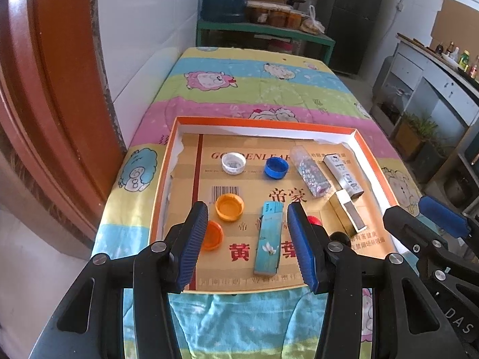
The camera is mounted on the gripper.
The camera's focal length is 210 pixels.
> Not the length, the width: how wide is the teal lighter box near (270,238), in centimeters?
~2.3 centimeters
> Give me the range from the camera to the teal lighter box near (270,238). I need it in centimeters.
~19.7 centimeters
